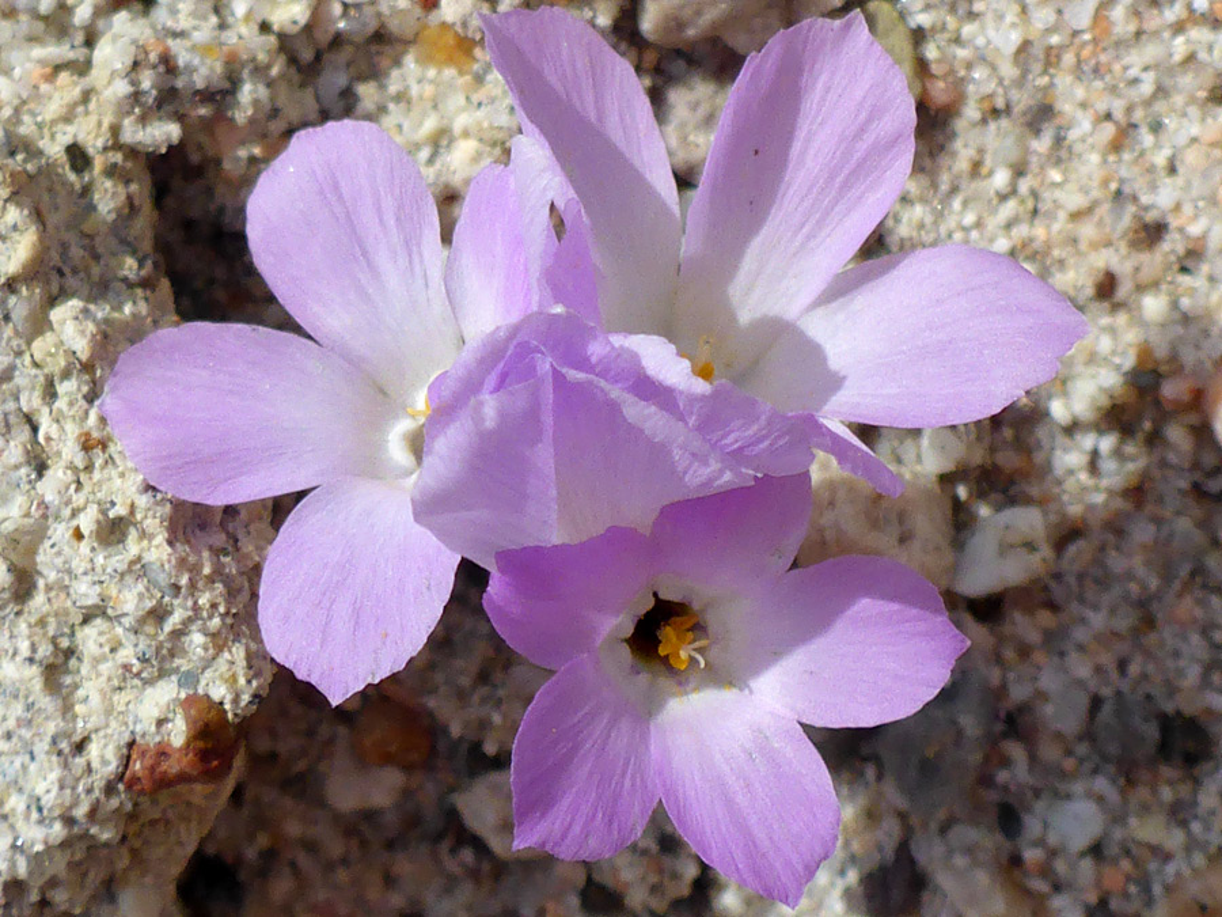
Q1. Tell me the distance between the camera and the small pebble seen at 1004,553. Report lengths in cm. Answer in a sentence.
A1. The photo places the small pebble seen at 1004,553 at a depth of 9.9 cm.

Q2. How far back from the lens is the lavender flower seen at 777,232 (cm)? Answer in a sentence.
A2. The range from the camera to the lavender flower seen at 777,232 is 8.7 cm.

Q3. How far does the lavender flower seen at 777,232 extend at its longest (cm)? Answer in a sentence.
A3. Measured along its longest side, the lavender flower seen at 777,232 is about 2.9 cm.

